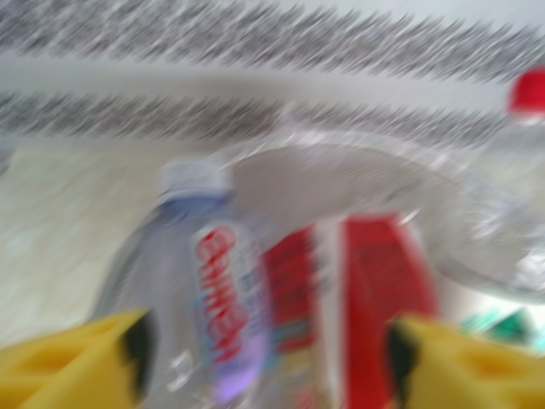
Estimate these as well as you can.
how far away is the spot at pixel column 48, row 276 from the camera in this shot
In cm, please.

about 41.2 cm

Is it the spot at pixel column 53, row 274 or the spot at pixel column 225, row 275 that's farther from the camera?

the spot at pixel column 53, row 274

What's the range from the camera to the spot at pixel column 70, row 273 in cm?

about 41.7 cm

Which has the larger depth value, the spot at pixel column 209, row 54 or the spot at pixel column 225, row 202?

the spot at pixel column 209, row 54

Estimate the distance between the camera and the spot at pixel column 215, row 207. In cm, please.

about 14.6 cm

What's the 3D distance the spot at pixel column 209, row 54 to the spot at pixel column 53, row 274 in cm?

about 32.7 cm

